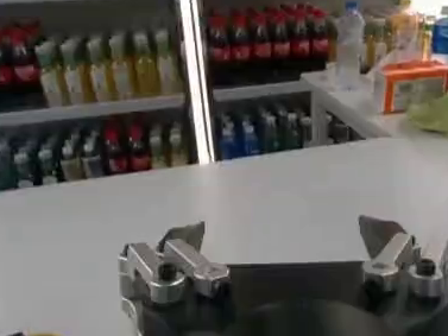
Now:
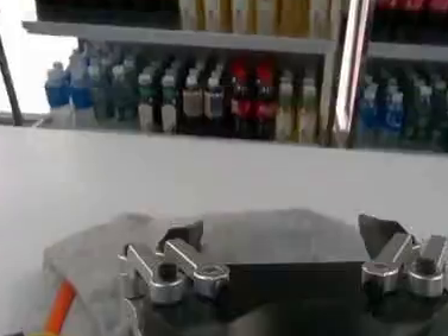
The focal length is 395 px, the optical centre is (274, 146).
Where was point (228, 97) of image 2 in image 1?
[106, 158]
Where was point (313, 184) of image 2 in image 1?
[133, 193]
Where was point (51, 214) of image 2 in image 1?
out of view
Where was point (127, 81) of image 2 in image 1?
[3, 163]
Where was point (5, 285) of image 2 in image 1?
out of view
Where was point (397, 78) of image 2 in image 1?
[250, 115]
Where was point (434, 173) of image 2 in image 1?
[217, 170]
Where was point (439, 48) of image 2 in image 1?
[269, 84]
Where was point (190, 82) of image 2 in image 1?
[67, 152]
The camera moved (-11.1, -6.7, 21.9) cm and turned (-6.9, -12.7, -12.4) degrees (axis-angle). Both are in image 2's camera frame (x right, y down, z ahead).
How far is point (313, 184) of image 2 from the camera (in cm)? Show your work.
Same point in image 1: (133, 193)
Lens distortion: small
Without the rotation = (133, 193) rotated by (6.9, 12.7, 12.4) degrees = (224, 124)
Disparity in x = 224 − 313 = -89 px
Pixels from centre = 224 − 274 = -50 px
Depth = (focal length × move right − pixels from centre × move ahead) / disparity = (395 × (-11.1) − (-50) × 21.9) / (-89) = (-4384.5 − (-1095)) / (-89) = -3289.5 / (-89) = 37.0 cm
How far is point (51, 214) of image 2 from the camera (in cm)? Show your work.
Same point in image 1: out of view, so can't triangulate
Depth by eye ≈ 31.0 cm
